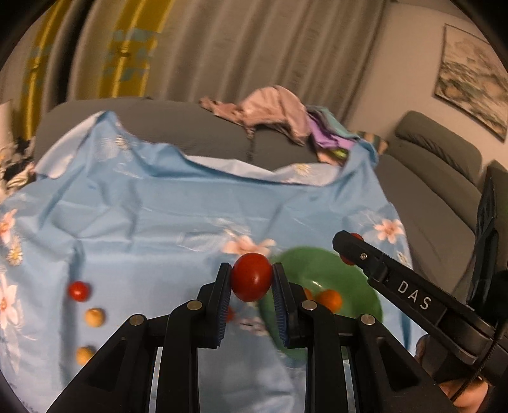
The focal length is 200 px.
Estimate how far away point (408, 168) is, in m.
0.706
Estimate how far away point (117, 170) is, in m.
0.427
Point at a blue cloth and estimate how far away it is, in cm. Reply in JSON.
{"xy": [129, 217], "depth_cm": 31.1}
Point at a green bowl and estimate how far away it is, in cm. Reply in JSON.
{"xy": [318, 270], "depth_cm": 33.8}
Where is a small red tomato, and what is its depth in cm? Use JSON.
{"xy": [251, 275], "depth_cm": 10.9}
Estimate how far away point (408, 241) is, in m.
0.552
